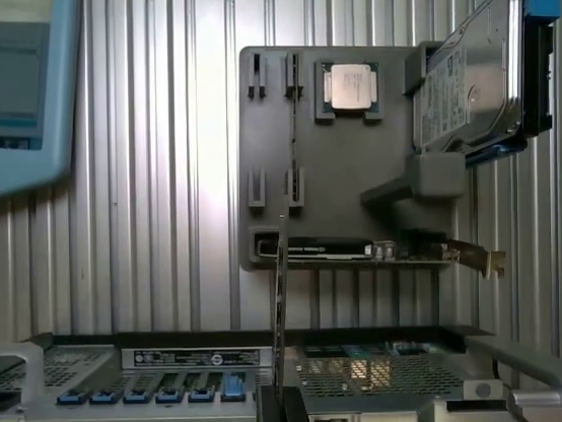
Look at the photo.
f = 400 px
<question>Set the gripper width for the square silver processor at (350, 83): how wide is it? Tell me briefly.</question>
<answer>Looks like 0.049 metres.</answer>
